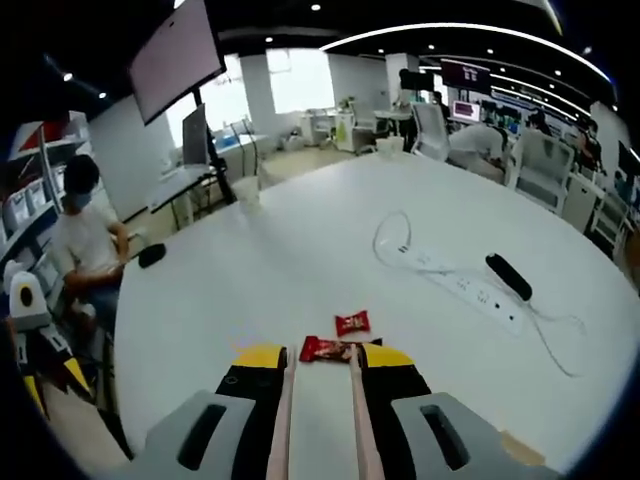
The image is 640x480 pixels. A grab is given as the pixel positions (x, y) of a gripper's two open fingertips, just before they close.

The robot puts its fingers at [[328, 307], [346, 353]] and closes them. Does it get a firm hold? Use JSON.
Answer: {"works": false, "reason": "blocked"}

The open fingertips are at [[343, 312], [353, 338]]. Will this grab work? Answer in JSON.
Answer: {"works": true}

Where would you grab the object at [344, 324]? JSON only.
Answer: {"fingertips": [[320, 325], [386, 324]]}

